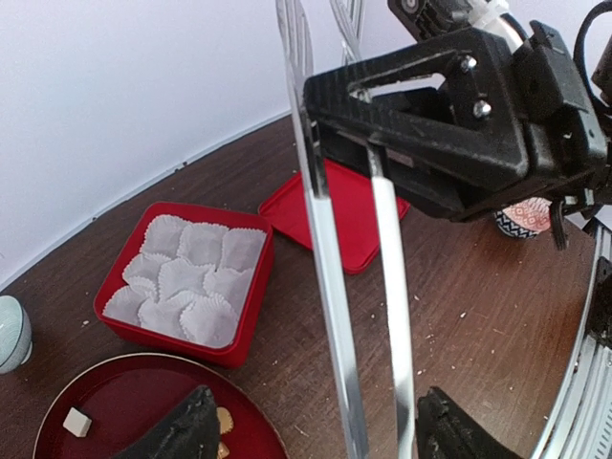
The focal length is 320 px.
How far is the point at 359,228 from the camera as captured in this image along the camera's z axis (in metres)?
0.48

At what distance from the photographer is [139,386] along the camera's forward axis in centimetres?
30.4

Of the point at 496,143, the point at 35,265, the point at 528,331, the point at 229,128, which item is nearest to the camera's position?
the point at 496,143

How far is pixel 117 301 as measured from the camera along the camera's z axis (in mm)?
346

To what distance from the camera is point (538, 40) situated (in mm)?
86

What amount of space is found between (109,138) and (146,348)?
346 mm

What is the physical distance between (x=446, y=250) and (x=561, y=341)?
0.23 m

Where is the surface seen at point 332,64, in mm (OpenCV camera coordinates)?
(45, -445, 739)

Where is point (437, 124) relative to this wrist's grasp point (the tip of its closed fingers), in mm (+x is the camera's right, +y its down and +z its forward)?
(40, -91, 4)

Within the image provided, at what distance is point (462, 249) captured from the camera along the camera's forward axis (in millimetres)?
461

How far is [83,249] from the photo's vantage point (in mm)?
427

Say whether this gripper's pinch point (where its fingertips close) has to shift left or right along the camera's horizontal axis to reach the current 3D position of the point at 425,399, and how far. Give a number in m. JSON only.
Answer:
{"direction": "right", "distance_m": 0.034}

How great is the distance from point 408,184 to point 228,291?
288mm

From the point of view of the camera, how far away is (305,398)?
31.9 cm

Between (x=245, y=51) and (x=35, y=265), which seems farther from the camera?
(x=245, y=51)

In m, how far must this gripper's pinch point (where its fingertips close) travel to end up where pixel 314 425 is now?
0.25

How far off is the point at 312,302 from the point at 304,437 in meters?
0.16

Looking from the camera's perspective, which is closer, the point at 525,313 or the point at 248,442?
the point at 248,442

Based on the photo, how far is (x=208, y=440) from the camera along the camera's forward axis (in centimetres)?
8.5

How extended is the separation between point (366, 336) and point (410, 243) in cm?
16.4

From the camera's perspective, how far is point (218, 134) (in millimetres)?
618

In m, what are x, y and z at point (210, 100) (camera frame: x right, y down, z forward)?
(-0.198, -0.265, 0.558)

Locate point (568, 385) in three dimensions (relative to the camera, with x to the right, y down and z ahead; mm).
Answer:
(347, 200, 315)

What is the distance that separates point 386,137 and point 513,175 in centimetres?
4.5

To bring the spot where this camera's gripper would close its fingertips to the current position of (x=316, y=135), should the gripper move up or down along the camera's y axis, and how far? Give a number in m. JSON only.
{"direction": "up", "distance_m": 0.091}

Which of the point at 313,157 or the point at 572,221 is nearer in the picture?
the point at 313,157

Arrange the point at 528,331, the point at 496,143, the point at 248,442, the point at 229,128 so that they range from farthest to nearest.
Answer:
1. the point at 229,128
2. the point at 528,331
3. the point at 248,442
4. the point at 496,143
